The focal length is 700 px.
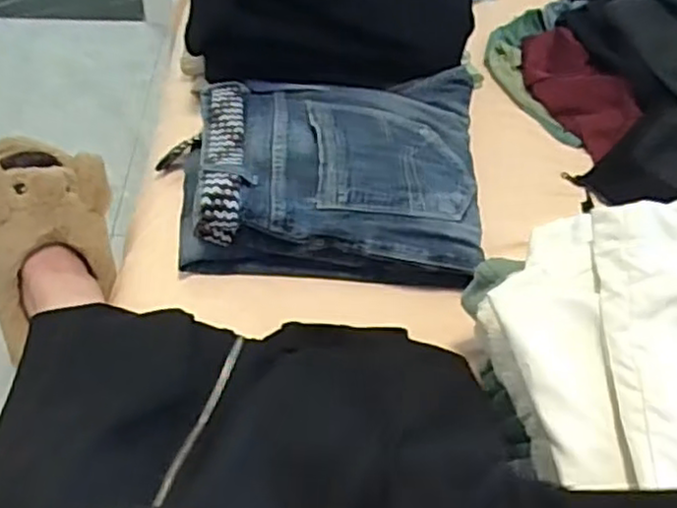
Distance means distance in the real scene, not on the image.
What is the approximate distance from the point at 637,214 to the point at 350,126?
0.356 meters

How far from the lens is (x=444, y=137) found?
0.798 m

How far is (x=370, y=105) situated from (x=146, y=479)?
0.522 metres

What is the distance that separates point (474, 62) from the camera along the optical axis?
3.180 feet

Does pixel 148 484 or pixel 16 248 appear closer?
pixel 148 484

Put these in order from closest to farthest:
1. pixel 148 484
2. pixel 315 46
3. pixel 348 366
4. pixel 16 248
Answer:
pixel 148 484
pixel 348 366
pixel 16 248
pixel 315 46

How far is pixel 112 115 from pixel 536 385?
1.626m

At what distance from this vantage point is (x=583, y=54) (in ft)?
2.973

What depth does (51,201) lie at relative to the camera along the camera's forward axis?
2.365 ft

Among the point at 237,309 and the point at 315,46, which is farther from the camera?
the point at 315,46

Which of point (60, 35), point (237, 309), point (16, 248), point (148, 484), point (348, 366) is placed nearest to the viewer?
point (148, 484)

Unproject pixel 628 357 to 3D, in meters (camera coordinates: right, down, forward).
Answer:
(0.189, 0.068, 0.453)

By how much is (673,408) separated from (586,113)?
52.1cm

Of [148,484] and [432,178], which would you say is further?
[432,178]

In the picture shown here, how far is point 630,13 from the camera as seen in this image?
0.864 meters

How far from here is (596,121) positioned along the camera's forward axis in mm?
861

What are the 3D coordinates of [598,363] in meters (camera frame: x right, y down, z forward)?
(0.175, 0.074, 0.466)

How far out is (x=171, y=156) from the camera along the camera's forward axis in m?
0.818

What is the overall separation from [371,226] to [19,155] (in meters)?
0.383

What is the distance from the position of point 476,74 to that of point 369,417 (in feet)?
2.008

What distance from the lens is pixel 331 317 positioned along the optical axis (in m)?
0.664

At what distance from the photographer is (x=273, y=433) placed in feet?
1.439

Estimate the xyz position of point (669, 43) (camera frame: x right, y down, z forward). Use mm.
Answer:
(396, -251, 831)
